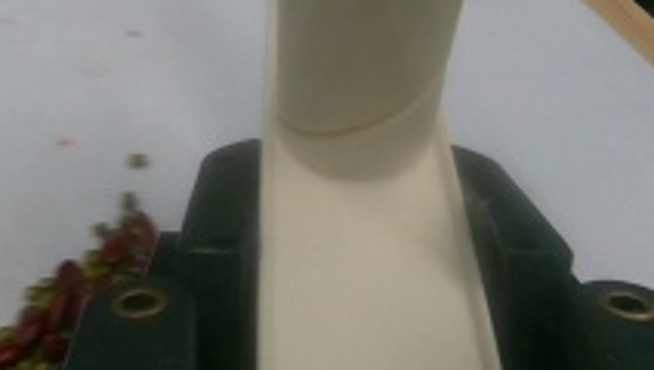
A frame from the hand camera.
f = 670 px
For the log: distance between the surface at <544, 124> and the brush at <362, 192>? Reply in plain English. Answer: They're about 22.4 centimeters apart.
How far is the brush at <362, 192> from me, looking through this camera? Reply in plain English. Answer: Close to 9.4 centimeters.
the surface at <316, 282> or the surface at <544, 124> nearer to camera
Reply in plain English. Answer: The surface at <316, 282>, it seems.
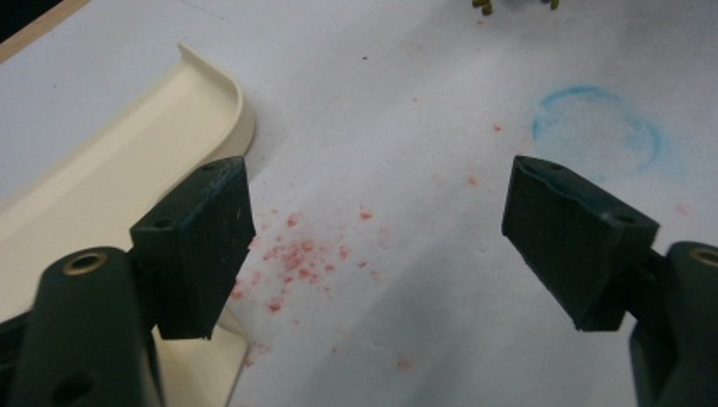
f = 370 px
For the log: distance between the dustpan at <102, 170> and the surface at <70, 221>? Reply in plain English. Answer: They're about 3.1 centimeters apart.
How far is the dustpan at <102, 170> from me, looking through this camera? Reply in plain English. Answer: Close to 20.2 centimeters.
the surface at <163, 292> or the surface at <70, 221> nearer to camera
Reply in plain English. Answer: The surface at <163, 292>, it seems.
